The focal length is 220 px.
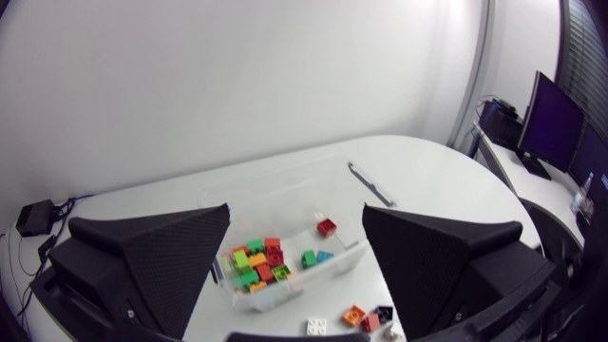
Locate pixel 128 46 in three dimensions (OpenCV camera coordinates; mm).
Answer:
(-396, -259, 348)

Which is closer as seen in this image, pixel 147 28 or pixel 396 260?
pixel 396 260

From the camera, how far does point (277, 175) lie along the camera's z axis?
1.189 feet

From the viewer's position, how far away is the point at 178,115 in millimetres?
508

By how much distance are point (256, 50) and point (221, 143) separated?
0.285 meters

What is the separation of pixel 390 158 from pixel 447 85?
0.676 metres

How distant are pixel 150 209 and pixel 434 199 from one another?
2.686 feet

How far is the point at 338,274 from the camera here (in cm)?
35.4

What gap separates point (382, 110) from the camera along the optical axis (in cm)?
81.6

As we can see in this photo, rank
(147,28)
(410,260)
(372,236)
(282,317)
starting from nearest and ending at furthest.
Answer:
(410,260)
(372,236)
(282,317)
(147,28)

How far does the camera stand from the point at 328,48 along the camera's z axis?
57.7 centimetres

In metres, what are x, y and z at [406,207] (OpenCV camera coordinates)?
(0.307, 0.146, 0.527)

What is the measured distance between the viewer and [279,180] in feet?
1.208

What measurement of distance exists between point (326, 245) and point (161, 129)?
513mm

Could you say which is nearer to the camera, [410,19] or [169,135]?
[169,135]

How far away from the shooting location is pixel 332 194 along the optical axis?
0.452m

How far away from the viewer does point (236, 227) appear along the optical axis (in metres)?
0.364

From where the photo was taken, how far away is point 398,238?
0.071m

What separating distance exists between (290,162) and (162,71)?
0.457m

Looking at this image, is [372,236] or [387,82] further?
[387,82]

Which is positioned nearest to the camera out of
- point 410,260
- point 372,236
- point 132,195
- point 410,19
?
point 410,260

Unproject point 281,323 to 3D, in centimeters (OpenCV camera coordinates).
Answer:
(-2.4, 29.6, 29.3)

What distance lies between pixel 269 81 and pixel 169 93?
0.272 metres
